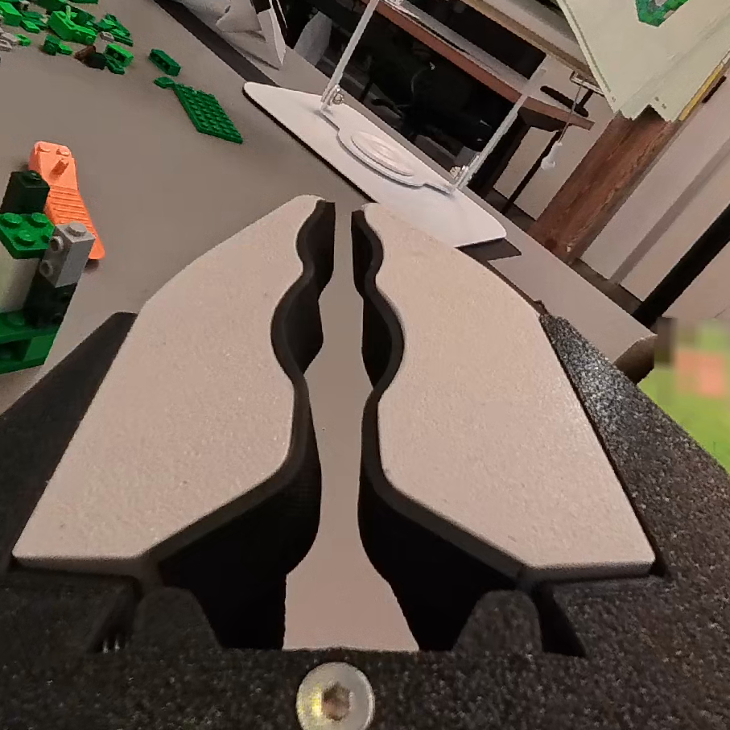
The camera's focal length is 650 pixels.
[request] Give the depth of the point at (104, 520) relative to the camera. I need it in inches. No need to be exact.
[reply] ~3 inches
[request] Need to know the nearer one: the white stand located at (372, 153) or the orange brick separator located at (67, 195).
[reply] The orange brick separator
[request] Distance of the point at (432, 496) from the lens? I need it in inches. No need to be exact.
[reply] ~3 inches
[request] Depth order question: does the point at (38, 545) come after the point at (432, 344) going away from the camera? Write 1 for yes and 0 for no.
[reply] 0
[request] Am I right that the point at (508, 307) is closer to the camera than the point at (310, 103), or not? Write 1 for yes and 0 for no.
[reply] 1
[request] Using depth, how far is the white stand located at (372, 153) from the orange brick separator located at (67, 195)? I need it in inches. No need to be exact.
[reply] ~12 inches
